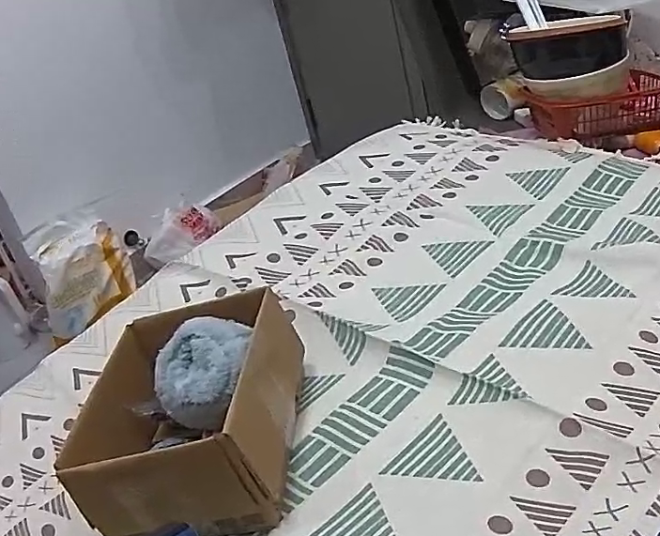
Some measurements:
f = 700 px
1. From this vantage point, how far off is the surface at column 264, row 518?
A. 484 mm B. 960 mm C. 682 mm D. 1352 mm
A
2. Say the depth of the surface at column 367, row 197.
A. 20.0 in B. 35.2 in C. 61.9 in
B
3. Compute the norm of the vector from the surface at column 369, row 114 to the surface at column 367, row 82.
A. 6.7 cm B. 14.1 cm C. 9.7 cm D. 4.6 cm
C
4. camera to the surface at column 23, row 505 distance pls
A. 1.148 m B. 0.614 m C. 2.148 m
B
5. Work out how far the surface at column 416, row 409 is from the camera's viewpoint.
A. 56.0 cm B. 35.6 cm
A
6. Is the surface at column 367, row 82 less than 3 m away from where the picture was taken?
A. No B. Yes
B
